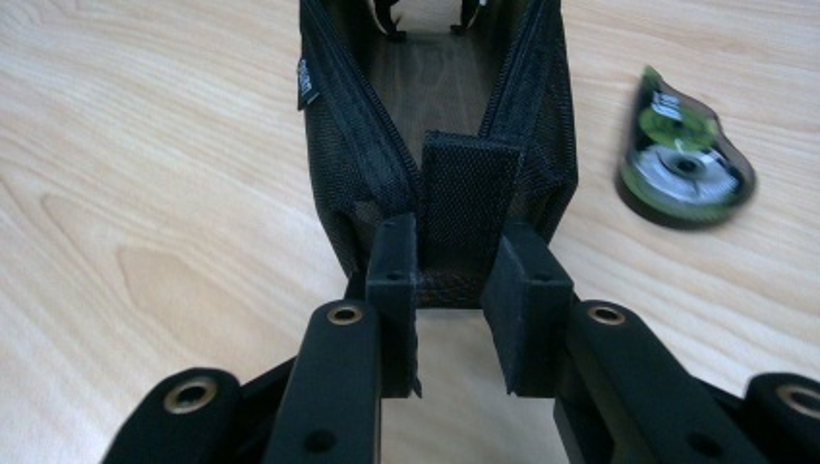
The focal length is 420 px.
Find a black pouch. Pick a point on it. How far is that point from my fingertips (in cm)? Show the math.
Where the fingertips would meet: at (442, 256), depth ~ 11.2 cm
Black pouch: at (459, 95), depth ~ 22.7 cm
Forward = object depth - fingertip depth = 22.7 - 11.2 = 11.5 cm
Right of the fingertips ~ 1.8 cm
Down from the fingertips ~ -8.0 cm
Straight-line distance = sqrt(forward**2 + right**2 + down**2) = sqrt(11.5**2 + 1.8**2 + (-8.0)**2) = 14.1 cm
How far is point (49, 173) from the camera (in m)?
0.203
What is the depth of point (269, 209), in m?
0.182
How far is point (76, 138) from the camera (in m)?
0.218
